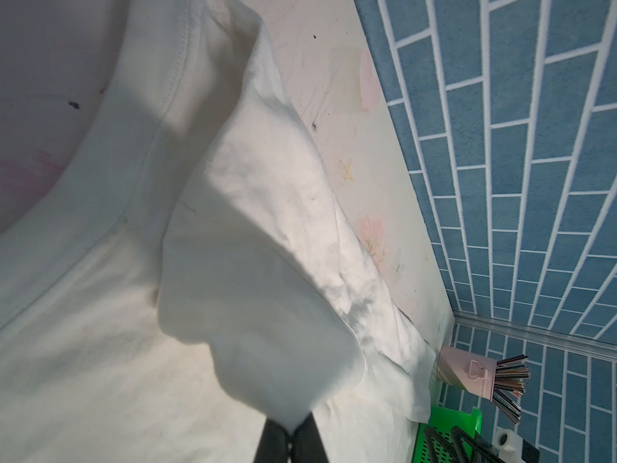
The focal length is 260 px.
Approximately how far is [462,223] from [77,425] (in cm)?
57.2

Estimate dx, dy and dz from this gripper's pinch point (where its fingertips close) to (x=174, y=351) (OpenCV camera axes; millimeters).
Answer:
(-62, 1, 38)

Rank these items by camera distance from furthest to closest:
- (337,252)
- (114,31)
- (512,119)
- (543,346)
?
1. (543,346)
2. (512,119)
3. (337,252)
4. (114,31)

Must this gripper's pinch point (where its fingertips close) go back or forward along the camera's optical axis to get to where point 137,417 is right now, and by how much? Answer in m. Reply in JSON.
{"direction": "forward", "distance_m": 0.024}

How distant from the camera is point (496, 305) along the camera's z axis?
0.747 metres

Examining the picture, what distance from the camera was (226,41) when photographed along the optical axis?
0.486 ft

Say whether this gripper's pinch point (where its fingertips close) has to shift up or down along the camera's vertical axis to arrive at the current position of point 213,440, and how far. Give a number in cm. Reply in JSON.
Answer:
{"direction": "down", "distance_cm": 6.3}

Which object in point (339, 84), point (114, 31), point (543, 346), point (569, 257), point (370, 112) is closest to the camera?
point (114, 31)

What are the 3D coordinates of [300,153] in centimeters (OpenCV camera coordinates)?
(-0.6, -4.3, 15.9)

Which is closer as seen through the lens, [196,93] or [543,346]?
[196,93]

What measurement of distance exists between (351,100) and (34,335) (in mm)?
272

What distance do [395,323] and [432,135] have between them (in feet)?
0.810

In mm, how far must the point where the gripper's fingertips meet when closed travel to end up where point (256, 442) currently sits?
127

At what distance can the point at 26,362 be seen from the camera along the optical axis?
0.083 metres

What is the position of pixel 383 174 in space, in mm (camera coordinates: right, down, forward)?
(89, -63, 330)

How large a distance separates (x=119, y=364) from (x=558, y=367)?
1021mm

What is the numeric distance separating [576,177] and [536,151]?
6.3 cm

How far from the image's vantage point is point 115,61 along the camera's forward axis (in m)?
0.107

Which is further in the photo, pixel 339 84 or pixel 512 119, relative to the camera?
pixel 512 119

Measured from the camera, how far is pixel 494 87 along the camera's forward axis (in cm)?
31.2

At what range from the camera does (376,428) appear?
36.1 cm

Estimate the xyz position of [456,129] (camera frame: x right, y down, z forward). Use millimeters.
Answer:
(189, -122, 365)

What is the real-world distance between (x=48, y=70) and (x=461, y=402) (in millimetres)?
1010

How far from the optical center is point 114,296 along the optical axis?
4.17 inches

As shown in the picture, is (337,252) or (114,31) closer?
(114,31)

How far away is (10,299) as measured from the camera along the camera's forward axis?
0.081 meters

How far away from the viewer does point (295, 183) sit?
0.159 m
